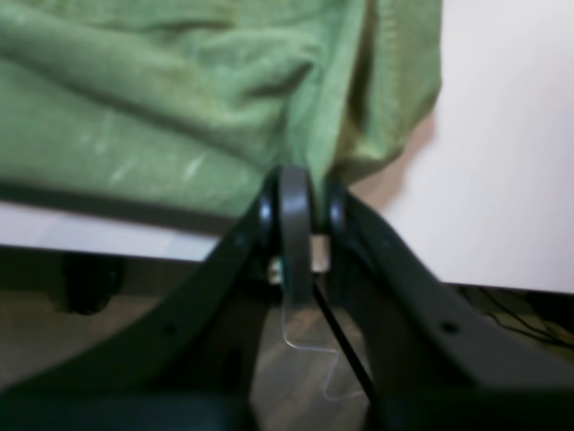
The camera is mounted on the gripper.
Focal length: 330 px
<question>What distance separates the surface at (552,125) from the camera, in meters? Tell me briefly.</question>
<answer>I'd estimate 0.161 m.</answer>
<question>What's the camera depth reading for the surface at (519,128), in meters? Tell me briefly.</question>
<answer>It's about 0.157 m away.</answer>
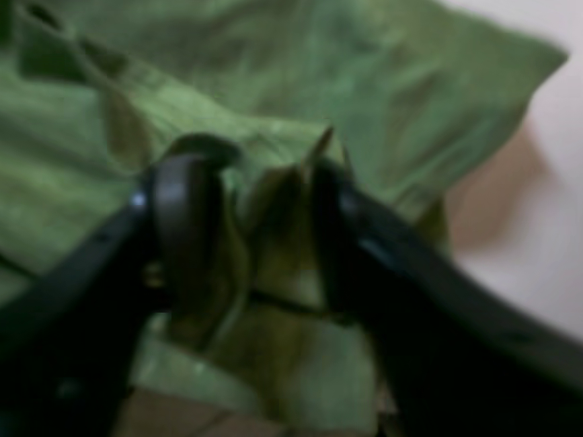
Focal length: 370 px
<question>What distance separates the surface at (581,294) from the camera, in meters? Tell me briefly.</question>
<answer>I'd estimate 0.178 m.</answer>
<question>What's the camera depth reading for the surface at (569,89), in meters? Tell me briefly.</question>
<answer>It's about 0.166 m away.</answer>
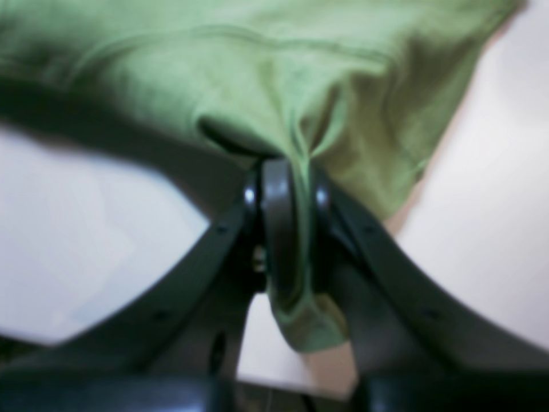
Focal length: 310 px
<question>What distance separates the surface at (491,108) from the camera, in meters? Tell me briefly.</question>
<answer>I'd estimate 0.208 m.</answer>
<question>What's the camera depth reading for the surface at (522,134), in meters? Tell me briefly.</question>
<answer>It's about 0.214 m away.</answer>
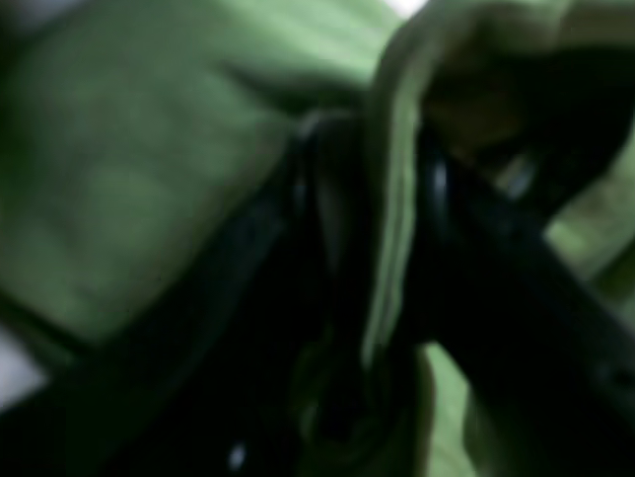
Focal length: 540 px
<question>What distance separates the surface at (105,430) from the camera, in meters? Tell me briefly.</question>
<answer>I'd estimate 0.052 m.</answer>
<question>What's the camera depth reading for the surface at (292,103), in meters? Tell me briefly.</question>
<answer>It's about 0.155 m away.</answer>
